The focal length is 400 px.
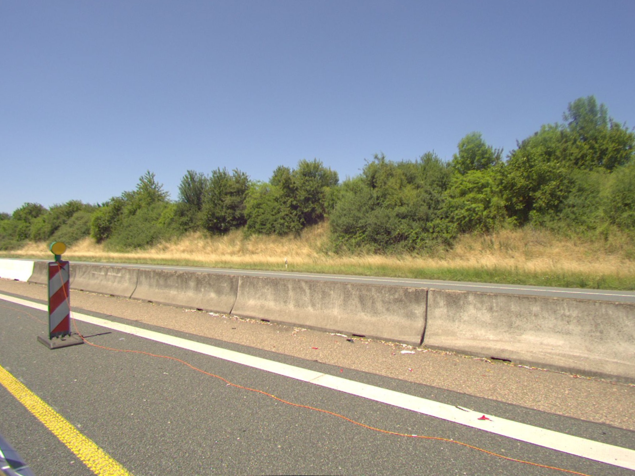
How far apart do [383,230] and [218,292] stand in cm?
2210

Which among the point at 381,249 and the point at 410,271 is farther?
the point at 381,249

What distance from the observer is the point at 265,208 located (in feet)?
136

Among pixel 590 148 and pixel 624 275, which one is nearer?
pixel 624 275

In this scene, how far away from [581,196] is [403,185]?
1182cm

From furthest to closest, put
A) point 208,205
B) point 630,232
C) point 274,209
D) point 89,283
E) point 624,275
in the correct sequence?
point 208,205 → point 274,209 → point 630,232 → point 624,275 → point 89,283

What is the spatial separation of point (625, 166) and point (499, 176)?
9.92 metres

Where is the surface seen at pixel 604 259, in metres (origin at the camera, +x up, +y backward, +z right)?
(-1.09, -21.52, 15.13)

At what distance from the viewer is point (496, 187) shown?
28581mm

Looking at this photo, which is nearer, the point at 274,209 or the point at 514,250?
the point at 514,250

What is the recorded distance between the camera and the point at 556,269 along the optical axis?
19957 mm

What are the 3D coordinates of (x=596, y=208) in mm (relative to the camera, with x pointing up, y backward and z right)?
(1768, -25042, 17140)

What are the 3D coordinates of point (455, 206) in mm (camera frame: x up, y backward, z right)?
(2197, -28840, 9892)

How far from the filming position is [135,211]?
5673cm

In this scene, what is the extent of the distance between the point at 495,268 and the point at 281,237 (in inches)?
870

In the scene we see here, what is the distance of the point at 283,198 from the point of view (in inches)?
1573

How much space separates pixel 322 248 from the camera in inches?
1280

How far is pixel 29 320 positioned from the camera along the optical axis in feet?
24.0

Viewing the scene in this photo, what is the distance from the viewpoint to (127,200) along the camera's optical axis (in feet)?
199

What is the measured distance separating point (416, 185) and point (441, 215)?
4456 millimetres

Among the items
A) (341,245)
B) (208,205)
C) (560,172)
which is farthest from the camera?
(208,205)

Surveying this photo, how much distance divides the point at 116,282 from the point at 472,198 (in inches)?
974

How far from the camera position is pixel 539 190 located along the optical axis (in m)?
26.2
